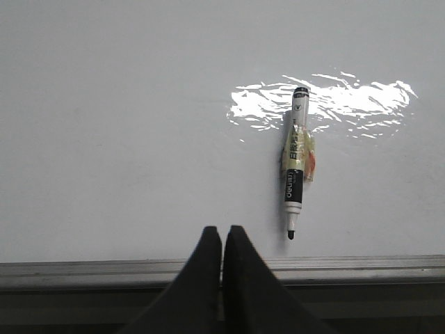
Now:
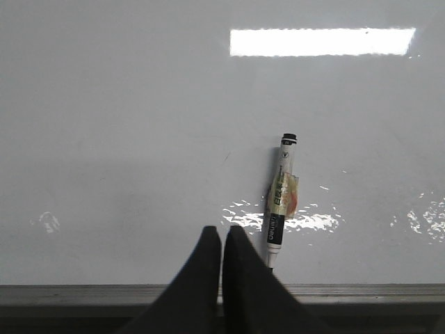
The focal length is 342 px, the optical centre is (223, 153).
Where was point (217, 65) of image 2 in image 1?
[221, 33]
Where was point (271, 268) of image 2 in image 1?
[292, 232]
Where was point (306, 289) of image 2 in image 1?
[335, 262]
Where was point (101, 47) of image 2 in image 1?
[103, 19]
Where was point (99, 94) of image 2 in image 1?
[99, 62]
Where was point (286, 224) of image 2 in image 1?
[305, 184]
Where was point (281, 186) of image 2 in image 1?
[296, 139]
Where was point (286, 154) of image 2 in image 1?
[298, 106]
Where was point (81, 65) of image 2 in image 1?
[83, 36]
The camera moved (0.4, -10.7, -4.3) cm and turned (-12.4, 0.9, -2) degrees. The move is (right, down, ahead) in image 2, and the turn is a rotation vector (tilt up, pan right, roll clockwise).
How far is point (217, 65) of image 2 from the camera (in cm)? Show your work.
Same point in image 1: (221, 33)
Lens distortion: small
With the camera's turn undone = (221, 33) rotated by (12.4, -0.9, 2) degrees = (221, -59)
Disparity in y = -59 - 65 = -124 px
Pixels from centre = -59 - 153 = -212 px
Depth = (focal length * move down - pixels from centre * move ahead) / disparity = (342 * (-10.7) - (-212) * (-4.3)) / (-124) = (-3659.4 - 911.6) / (-124) = -4571 / (-124) = 36.9 cm
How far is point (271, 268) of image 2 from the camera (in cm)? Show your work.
Same point in image 1: (292, 232)
Lens distortion: small
With the camera's turn undone = (292, 232) rotated by (12.4, -0.9, 2) degrees = (283, 159)
Disparity in y = 159 - 268 = -109 px
Pixels from centre = 159 - 153 = 6 px
Depth = (focal length * move down - pixels from centre * move ahead) / disparity = (342 * (-10.7) - 6 * (-4.3)) / (-109) = (-3659.4 - (-25.8)) / (-109) = -3633.6 / (-109) = 33.3 cm
